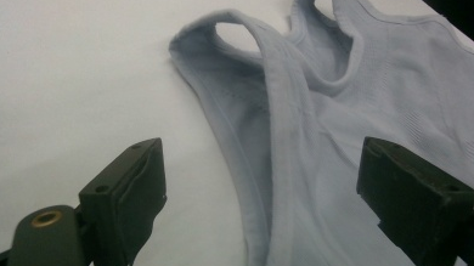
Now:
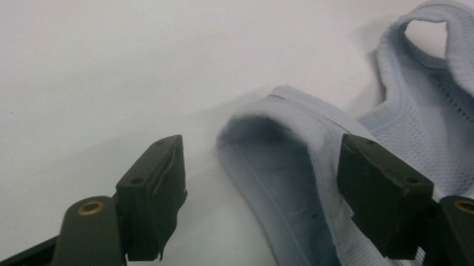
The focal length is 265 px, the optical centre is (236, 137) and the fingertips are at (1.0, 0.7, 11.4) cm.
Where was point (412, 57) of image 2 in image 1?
[319, 20]
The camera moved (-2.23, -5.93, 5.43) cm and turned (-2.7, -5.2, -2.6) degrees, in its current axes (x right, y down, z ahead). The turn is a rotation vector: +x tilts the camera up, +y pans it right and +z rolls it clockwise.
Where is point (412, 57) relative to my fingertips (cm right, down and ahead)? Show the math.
Same point in image 1: (319, 20)
Lens distortion: small
Without the rotation = (319, 20) rotated by (2.7, 5.2, 2.6) degrees = (354, 5)
Shift in x = 354 - 412 = -58 px
Pixels from centre = 354 - 236 = 118 px
Depth = (focal length * move right - pixels from centre * move ahead) / shift = (265 * (-2.23) - 118 * 5.43) / (-58) = (-590.95 - 640.74) / (-58) = -1231.69 / (-58) = 21.2 cm
Right of the camera: about 14.3 cm
Down from the camera: about -6.5 cm
From the fingertips = (right, down, depth) - fingertips = (14.3, -6.5, 21.2) - (1.0, 0.7, 11.4) = (13.3, -7.2, 9.8) cm
Between the fingers? no
